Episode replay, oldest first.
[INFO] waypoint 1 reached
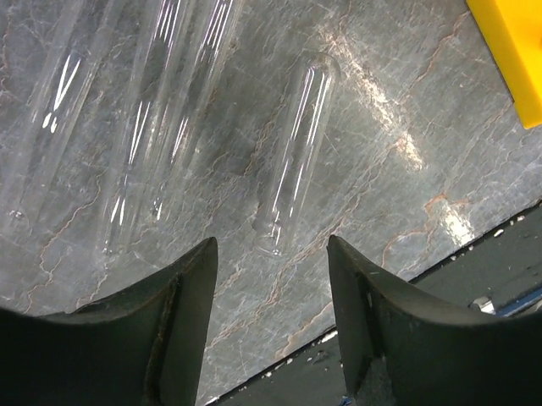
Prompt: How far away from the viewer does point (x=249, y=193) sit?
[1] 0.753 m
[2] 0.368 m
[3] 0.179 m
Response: 3

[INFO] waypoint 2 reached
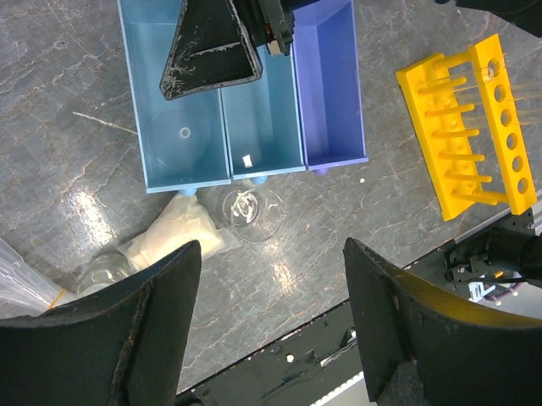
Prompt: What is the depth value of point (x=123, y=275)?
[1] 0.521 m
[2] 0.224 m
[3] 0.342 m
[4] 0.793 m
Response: 3

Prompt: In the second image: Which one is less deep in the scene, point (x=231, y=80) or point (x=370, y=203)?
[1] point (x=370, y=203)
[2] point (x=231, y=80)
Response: 2

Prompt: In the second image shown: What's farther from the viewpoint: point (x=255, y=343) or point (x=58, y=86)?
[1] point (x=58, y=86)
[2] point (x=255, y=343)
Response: 2

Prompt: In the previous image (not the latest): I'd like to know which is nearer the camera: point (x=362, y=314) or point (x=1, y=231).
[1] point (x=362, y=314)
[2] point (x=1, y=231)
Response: 1

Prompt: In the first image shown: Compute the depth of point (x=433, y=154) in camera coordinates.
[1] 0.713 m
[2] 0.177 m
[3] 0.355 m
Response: 2

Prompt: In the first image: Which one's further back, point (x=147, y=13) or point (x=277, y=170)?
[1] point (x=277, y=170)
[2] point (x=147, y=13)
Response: 1

